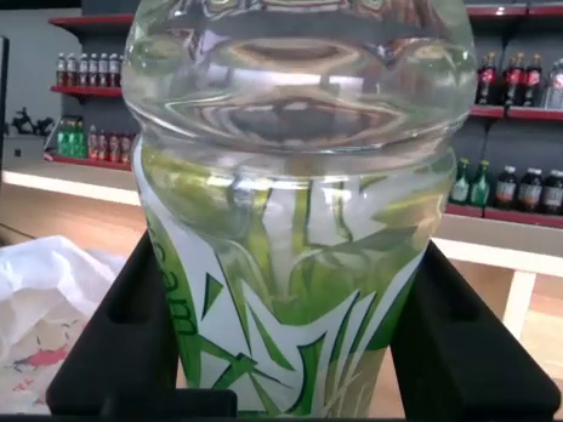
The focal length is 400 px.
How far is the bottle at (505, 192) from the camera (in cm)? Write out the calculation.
Actual size: about 17.3 cm
Endpoints: (504, 209), (507, 167)
Size in the image = sqrt((507 - 504)^2 + (209 - 167)^2) = 42 px
Depth = focal length * actual size / size in the image = 400 * 17.3 / 42 = 164.8 cm
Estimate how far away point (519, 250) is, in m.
0.38
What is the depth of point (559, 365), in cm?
46.1
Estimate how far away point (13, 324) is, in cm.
44.1
